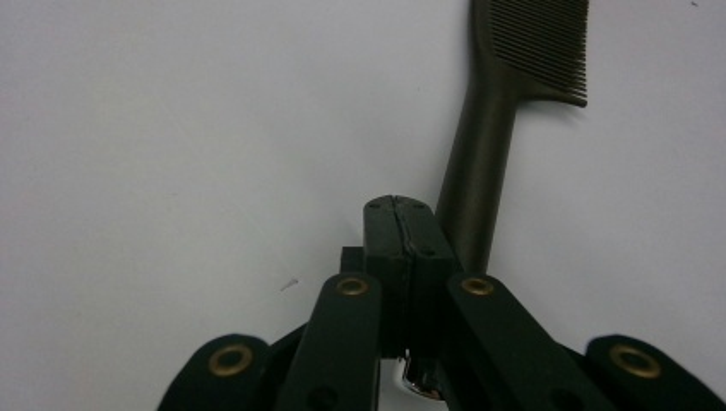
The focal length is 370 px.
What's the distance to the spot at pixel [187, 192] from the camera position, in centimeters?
12.6 cm
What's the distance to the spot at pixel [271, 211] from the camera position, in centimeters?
12.4 cm
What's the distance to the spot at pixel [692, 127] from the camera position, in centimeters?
14.4 cm
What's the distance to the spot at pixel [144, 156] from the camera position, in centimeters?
13.0 cm
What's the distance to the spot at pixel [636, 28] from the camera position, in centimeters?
16.0 cm
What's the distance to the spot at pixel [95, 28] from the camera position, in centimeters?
14.8 cm
